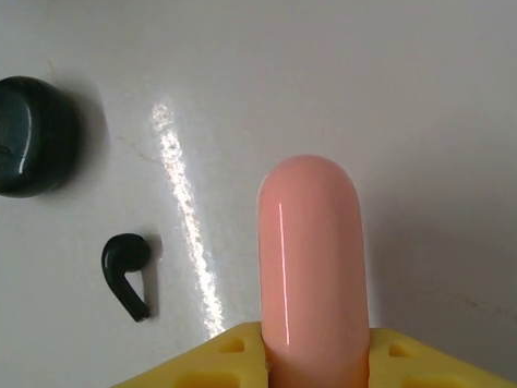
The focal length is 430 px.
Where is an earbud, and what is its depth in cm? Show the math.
Pixel: (129, 267)
Edges: (126, 233), (126, 308)
Span in pixels = 308 - 233 = 75 px
Physical span ≈ 2.7 cm
Distance = focal length · physical span / span in pixels = 430 · 2.7 / 75 = 15.5 cm
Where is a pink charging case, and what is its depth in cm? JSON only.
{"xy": [309, 264], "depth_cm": 7.7}
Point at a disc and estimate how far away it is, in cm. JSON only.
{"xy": [21, 135], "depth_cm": 16.2}
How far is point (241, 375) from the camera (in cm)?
7.0
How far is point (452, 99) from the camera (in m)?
0.133
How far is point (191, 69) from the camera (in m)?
0.164
